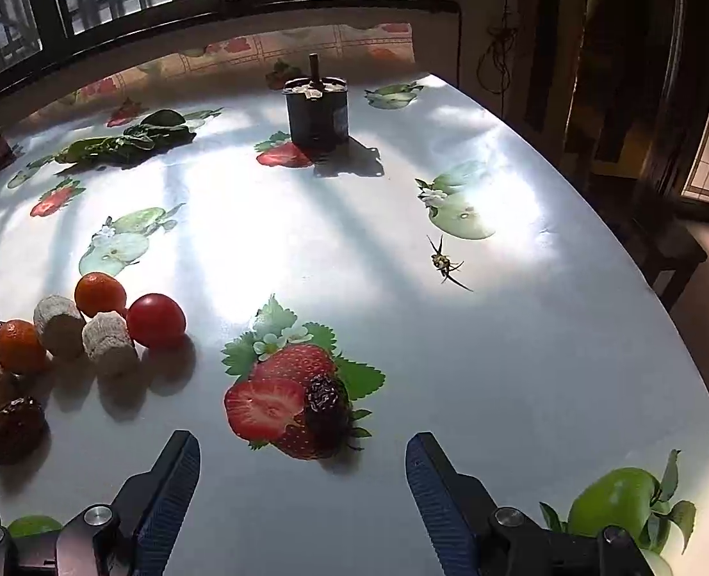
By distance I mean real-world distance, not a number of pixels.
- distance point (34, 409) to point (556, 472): 25.9 cm.
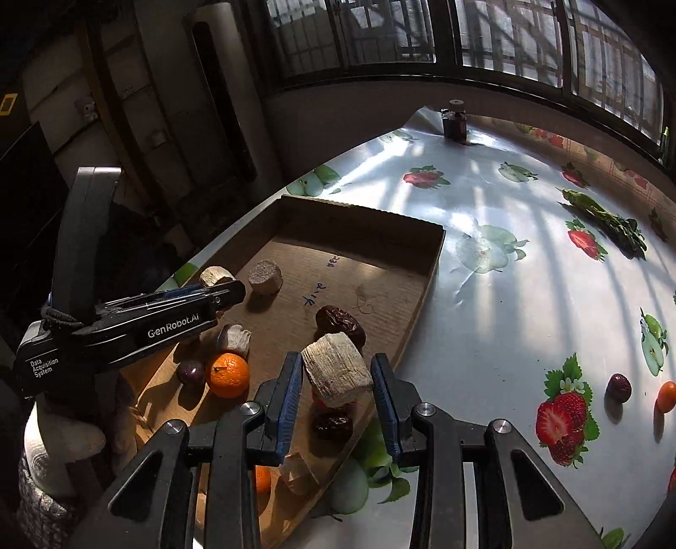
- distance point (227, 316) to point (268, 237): 11.6 cm.
